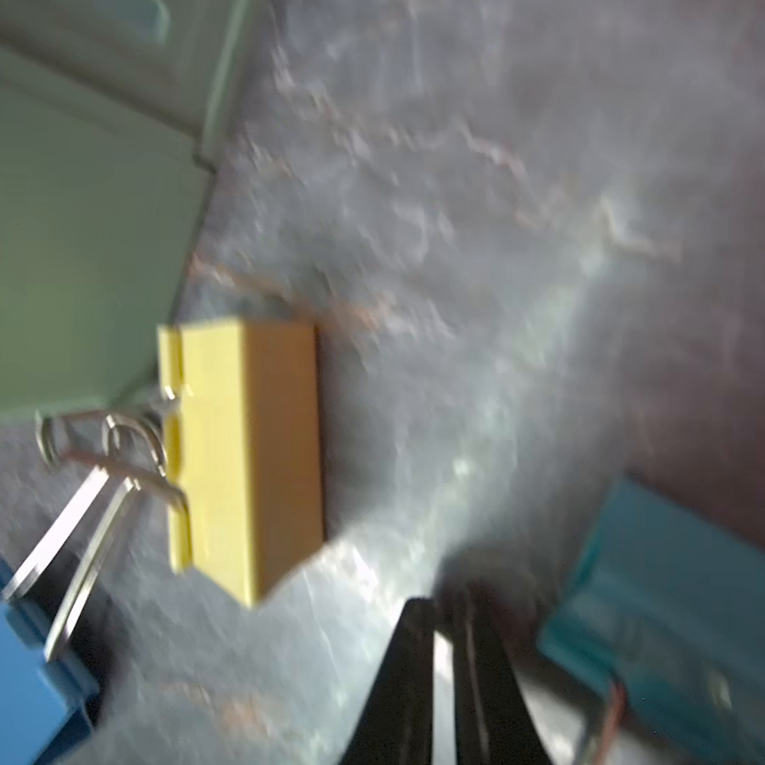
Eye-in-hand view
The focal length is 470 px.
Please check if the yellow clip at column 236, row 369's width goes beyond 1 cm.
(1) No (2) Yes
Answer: (2) Yes
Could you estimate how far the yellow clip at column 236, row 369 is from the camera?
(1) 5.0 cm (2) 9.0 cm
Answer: (2) 9.0 cm
